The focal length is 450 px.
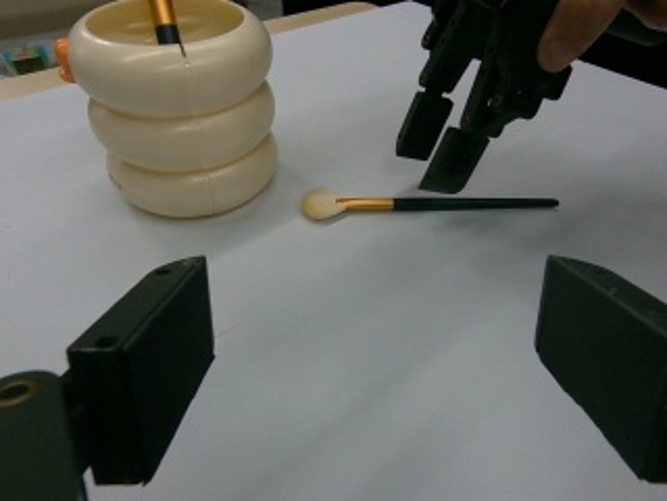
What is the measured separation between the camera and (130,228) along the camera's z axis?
0.265m

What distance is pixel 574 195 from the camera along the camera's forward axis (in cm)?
30.8

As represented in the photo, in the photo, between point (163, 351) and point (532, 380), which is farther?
point (532, 380)

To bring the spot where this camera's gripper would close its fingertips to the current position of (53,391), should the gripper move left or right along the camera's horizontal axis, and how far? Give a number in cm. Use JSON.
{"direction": "left", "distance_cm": 4.8}

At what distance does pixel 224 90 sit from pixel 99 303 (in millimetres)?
121

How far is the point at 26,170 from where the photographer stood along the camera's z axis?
30.2 centimetres

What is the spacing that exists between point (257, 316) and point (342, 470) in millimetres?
83

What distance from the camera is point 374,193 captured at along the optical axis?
0.983 feet

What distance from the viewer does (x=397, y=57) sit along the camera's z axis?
0.466 m

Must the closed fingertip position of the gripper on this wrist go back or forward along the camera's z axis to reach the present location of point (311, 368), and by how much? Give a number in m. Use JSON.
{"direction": "forward", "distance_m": 0.090}

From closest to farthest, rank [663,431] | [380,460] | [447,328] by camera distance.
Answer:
[663,431] → [380,460] → [447,328]

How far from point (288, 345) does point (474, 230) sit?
13.7cm

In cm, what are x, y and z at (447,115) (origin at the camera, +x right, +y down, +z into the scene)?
(6.8, -8.1, 27.0)

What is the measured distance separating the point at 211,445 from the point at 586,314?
147 mm

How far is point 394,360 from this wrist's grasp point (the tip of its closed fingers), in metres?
0.106

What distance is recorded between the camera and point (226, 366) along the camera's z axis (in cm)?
20.2

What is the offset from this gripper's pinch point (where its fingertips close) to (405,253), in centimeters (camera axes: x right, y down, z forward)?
(3.0, -0.6, 14.6)

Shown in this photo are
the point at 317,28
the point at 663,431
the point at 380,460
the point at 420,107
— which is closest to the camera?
the point at 663,431

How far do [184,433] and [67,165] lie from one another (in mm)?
217

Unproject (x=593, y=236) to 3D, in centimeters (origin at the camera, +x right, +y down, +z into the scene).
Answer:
(16.1, -0.8, 27.7)

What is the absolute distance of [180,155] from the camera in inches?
9.22

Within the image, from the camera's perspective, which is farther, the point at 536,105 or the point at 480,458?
the point at 536,105

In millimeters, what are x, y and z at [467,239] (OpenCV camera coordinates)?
(81, -7, 271)

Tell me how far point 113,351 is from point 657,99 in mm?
513

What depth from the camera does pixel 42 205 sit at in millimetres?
276

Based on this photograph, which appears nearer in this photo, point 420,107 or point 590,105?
point 420,107

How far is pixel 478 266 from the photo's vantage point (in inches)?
10.03
